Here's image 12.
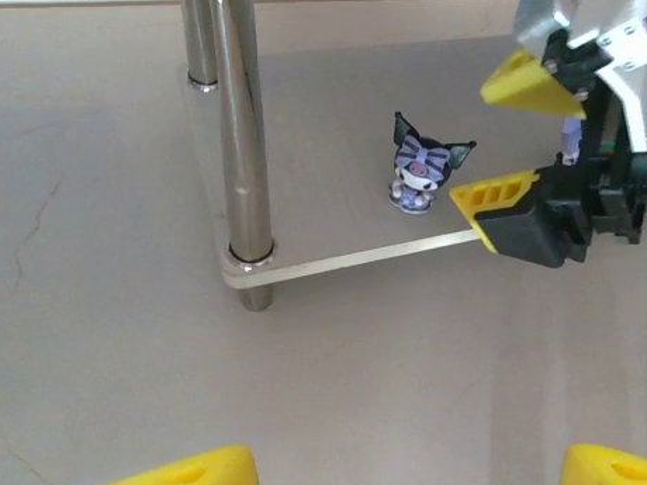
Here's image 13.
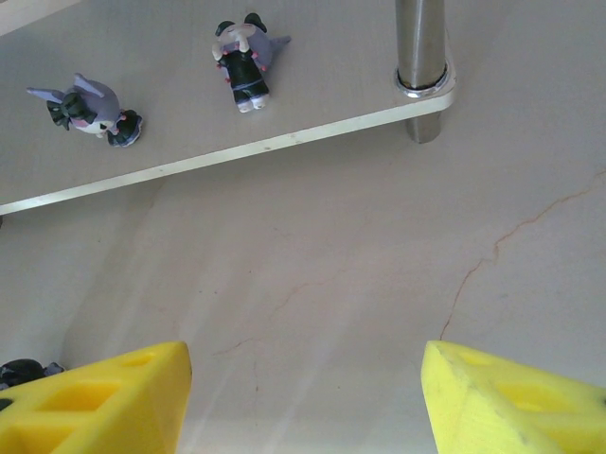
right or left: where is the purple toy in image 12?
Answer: Right
